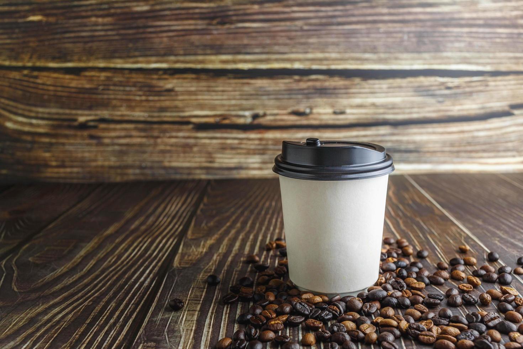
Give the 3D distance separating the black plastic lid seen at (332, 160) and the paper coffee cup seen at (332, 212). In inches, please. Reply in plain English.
Somewhere around 1.5 inches.

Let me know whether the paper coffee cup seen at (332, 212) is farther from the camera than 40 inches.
No

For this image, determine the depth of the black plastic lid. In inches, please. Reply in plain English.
Depth: 19.0 inches.

